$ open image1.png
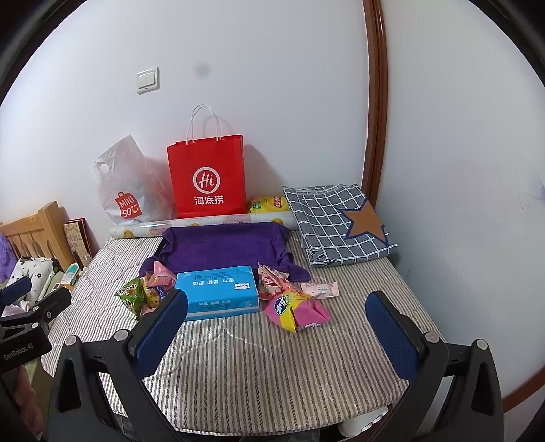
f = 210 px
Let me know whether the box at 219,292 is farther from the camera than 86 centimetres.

no

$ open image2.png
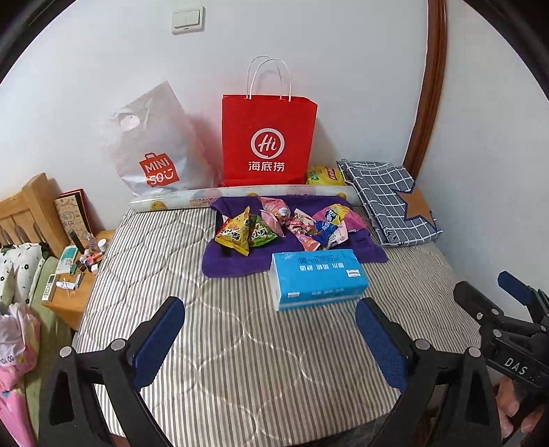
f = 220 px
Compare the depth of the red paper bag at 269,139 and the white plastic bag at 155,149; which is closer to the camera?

Closer: the white plastic bag

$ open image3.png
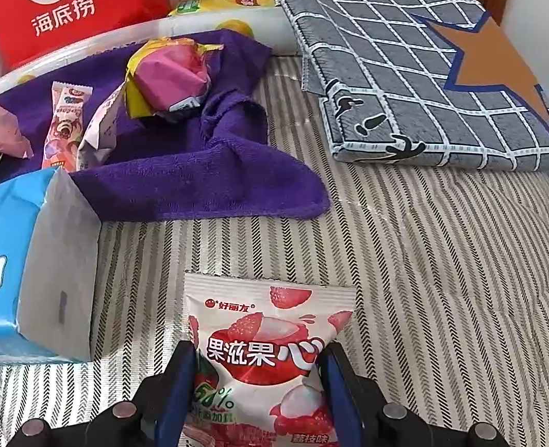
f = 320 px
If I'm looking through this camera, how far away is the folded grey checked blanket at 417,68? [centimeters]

Roughly 22.8 centimetres from the viewpoint.

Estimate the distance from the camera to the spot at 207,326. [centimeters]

Its depth is about 10.4 centimetres.

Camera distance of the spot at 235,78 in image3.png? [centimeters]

Estimated at 21.2 centimetres.

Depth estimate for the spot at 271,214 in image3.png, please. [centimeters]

17.0 centimetres.

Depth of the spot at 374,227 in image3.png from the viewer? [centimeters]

Somewhere near 17.1 centimetres.

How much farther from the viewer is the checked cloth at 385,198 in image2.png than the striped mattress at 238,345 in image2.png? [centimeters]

Depth difference is 29.6 centimetres.

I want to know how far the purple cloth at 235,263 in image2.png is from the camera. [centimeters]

Roughly 37.6 centimetres from the viewpoint.

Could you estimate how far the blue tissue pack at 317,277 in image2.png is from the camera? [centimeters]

Looks like 32.6 centimetres.

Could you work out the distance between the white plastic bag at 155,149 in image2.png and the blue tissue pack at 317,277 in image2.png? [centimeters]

44.3 centimetres

